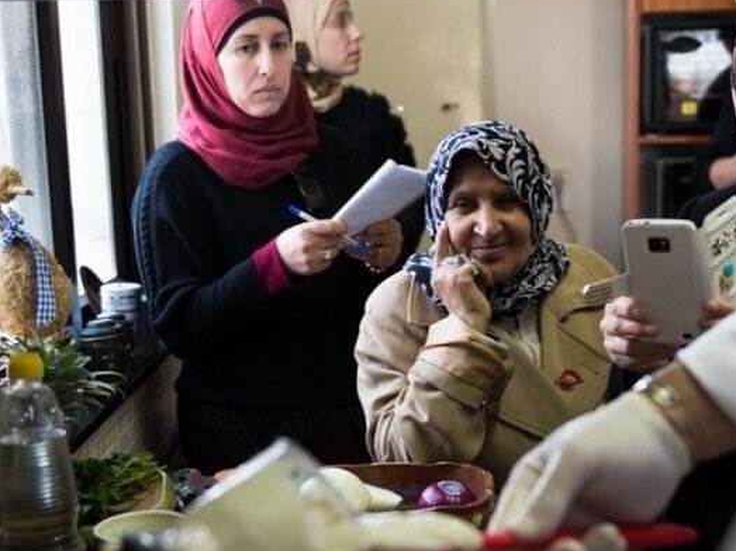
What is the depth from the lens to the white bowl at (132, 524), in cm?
127.0
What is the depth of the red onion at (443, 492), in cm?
150.4
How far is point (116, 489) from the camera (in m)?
1.50
